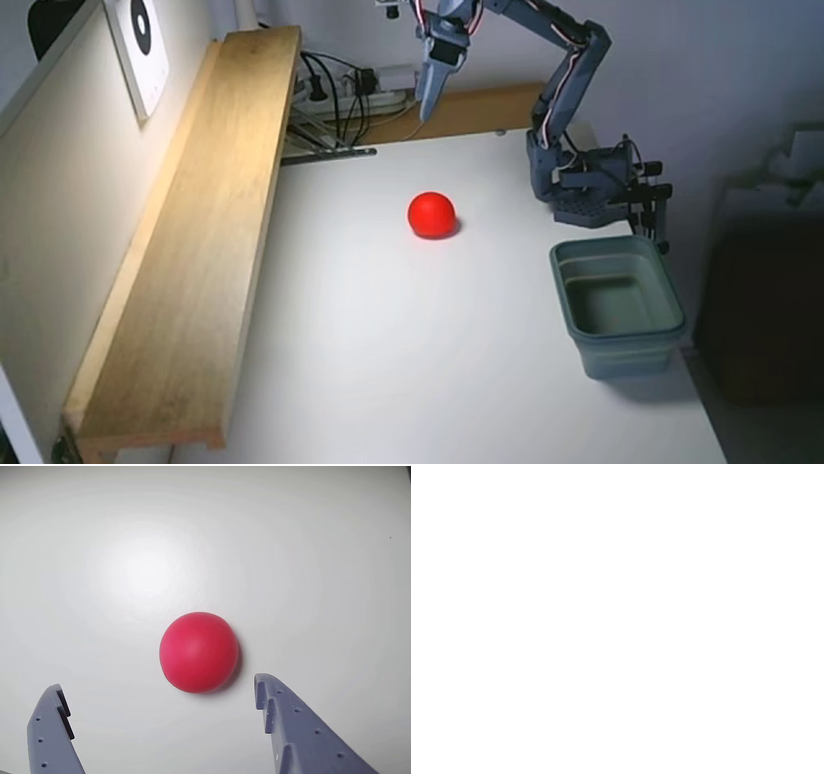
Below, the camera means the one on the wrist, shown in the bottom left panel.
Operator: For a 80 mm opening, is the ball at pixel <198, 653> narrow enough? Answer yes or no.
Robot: yes
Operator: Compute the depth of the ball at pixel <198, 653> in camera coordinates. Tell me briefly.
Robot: Roughly 233 mm from the viewpoint.
